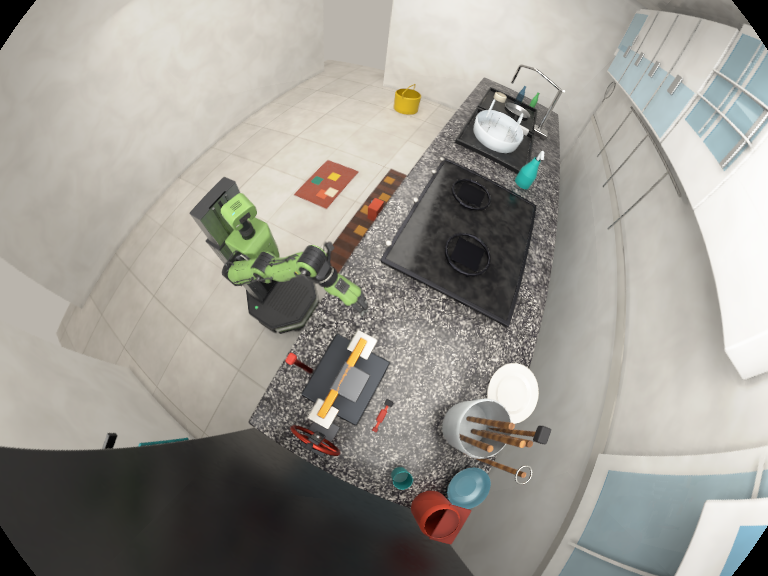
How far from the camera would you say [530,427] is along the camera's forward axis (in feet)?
5.005

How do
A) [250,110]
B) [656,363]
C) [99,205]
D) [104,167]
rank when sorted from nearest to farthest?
[656,363] < [104,167] < [99,205] < [250,110]

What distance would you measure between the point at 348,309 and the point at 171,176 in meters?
3.089

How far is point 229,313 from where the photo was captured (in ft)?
6.375

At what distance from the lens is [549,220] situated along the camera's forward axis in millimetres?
1422

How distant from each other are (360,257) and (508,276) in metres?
0.702

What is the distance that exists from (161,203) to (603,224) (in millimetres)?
4457

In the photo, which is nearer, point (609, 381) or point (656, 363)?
point (656, 363)

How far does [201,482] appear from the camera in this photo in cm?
42.1

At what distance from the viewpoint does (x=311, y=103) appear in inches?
125.73

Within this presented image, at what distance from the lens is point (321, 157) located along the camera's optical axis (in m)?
2.706

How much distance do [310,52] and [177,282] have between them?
401.0 centimetres

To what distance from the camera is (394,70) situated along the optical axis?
323.9 cm

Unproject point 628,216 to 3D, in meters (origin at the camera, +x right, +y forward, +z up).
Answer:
(1.751, 1.344, 0.512)

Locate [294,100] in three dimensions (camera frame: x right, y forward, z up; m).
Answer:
(-1.327, 3.220, 2.781)

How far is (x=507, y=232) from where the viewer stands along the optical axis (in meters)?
1.313

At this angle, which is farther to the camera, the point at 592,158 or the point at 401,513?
the point at 592,158

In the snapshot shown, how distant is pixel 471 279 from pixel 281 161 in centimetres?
251.9

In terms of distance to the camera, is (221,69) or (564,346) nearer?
(564,346)

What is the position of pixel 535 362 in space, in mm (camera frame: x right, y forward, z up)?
(1246, 1945, -613)

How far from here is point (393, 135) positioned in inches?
117.06

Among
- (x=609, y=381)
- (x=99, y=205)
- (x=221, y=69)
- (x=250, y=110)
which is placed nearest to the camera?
(x=609, y=381)

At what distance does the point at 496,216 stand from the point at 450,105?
3.171 metres
